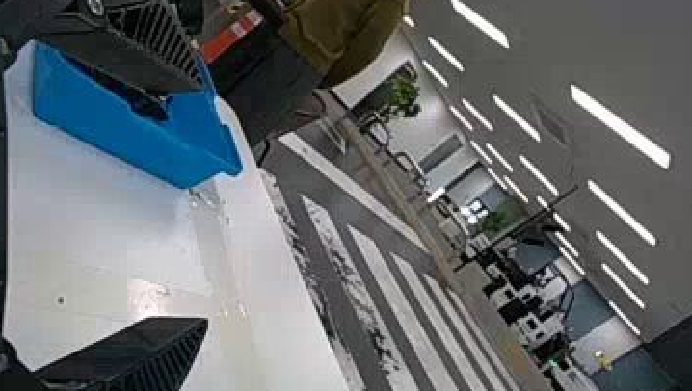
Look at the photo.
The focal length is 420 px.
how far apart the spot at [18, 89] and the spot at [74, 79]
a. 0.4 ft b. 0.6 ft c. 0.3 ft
c
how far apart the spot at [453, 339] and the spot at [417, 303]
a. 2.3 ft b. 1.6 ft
a
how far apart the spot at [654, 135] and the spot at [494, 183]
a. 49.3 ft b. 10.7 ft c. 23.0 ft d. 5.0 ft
b
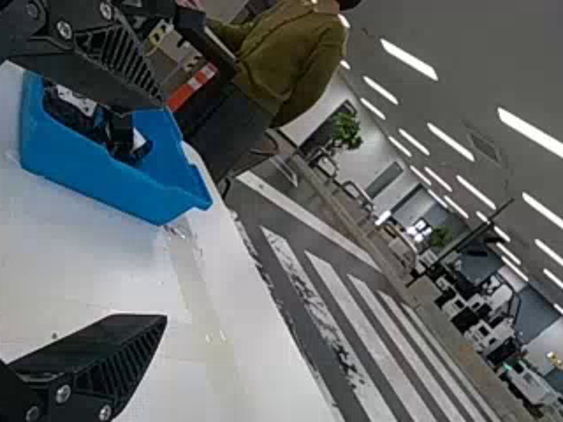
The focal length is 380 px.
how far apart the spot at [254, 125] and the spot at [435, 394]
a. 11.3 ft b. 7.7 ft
a
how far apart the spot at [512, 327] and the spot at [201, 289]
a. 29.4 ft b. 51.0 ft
a
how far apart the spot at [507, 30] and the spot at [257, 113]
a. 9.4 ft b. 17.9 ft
a
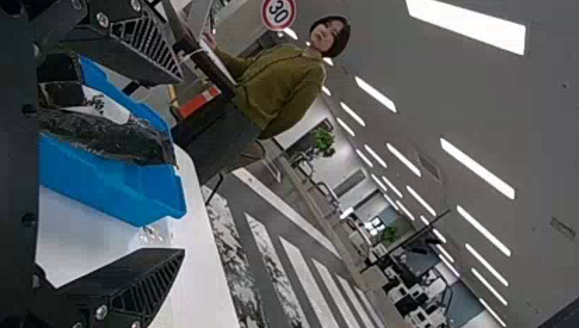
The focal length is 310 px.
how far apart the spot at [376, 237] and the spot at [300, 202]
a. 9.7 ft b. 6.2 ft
b
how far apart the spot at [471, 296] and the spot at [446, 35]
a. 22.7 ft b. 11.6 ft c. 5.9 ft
a
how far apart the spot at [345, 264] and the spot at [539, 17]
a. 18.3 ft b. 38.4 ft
a
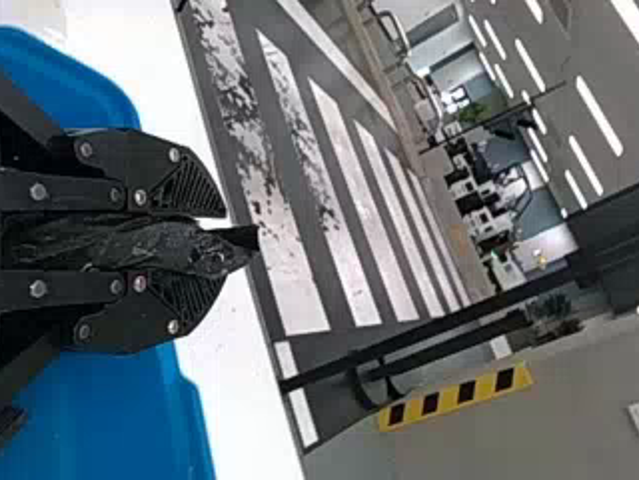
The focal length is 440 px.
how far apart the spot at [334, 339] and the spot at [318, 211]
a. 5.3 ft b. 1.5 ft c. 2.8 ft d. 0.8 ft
c
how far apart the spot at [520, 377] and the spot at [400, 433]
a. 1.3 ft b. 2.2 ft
b
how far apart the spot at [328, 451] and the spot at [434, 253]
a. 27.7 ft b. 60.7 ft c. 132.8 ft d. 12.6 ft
d
